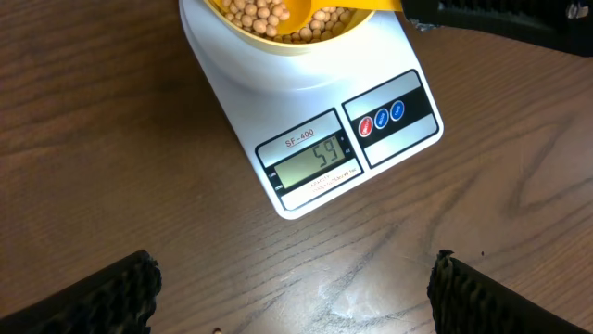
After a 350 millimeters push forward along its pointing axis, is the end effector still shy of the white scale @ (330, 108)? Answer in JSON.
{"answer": false}
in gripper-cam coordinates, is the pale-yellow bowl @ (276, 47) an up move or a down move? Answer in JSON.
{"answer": "up"}
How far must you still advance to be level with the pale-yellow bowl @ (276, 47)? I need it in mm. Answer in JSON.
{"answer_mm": 129}
